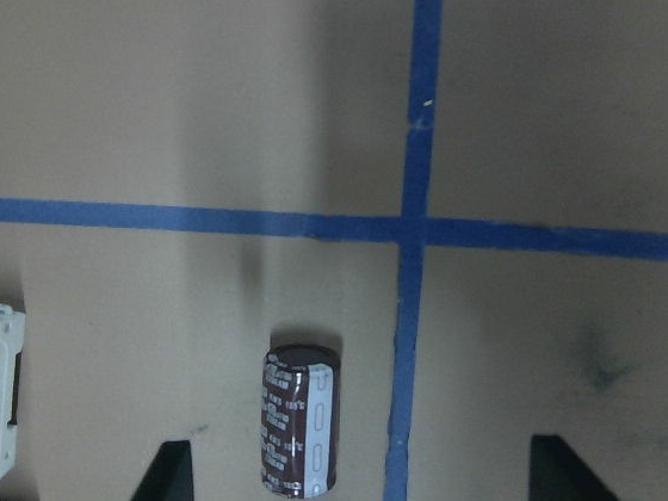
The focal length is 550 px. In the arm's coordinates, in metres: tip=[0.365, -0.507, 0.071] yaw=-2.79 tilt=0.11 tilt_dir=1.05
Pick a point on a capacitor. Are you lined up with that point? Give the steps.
Capacitor: at (301, 420)
Going straight down, the gripper lands at: (357, 364)
Gap right in the image ≈ -0.019 m
Gap up in the image ≈ -0.009 m
Image right, in the arm's axes = (cos(yaw), sin(yaw)) = (cos(-2.79), sin(-2.79)) = (-0.939, -0.344)
Image up, in the arm's axes = (-sin(yaw), cos(yaw)) = (0.344, -0.939)
Move = gap right * image right + gap up * image up = -0.019 * (-0.939, -0.344) + (-0.009) * (0.344, -0.939) = (0.015, 0.015) m
Target = tip + move = (0.365, -0.507) + (0.015, 0.015) = (0.380, -0.492) m
Length of the move = sqrt(0.015^2 + 0.015^2) = 0.021 m
Lined up (within 0.02 m)? 0.021 >= 0.02, so no
